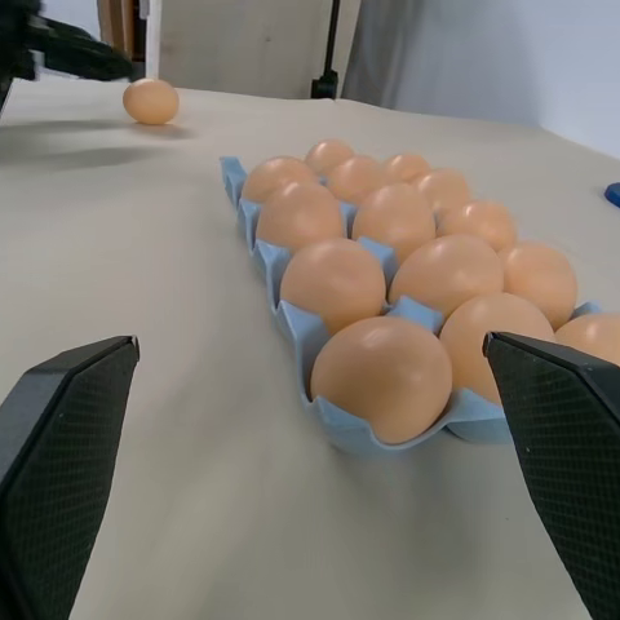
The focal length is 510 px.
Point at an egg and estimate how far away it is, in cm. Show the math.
Location: (384, 368)
Opposite edges: (331, 338), (443, 410)
Apparent size = √((443 − 331)² + (410 − 338)²) = 133 px
Real size ≈ 4.0 cm
Distance from the camera = focal length × real size / apparent size = 510 × 4.0 / 133 = 15.3 cm
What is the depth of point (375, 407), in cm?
14.4
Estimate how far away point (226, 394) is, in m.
0.18
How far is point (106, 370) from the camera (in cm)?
8.6
